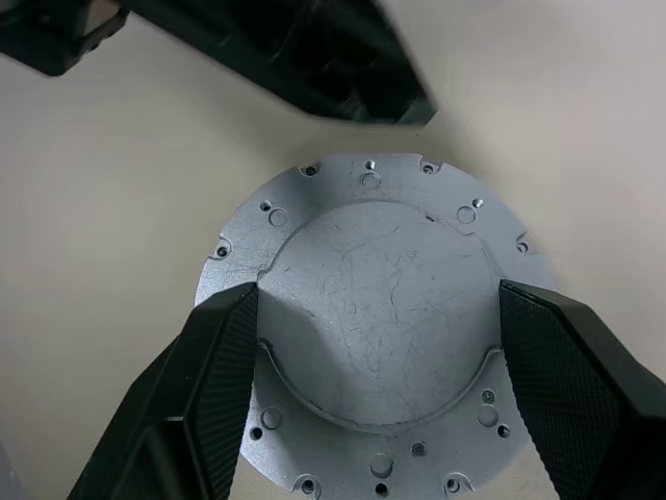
The estimated depth of the lid at (x=374, y=311) from the camera is 94 mm.
The distance between the lens and point (x=421, y=382) is 91 mm.
Of point (x=513, y=425) and point (x=131, y=403), the one sitting further away is point (x=513, y=425).
Seen from the camera, point (x=325, y=367) lies at a depth of 92 mm.
Judging by eye, point (x=287, y=267) is 99 mm from the camera.
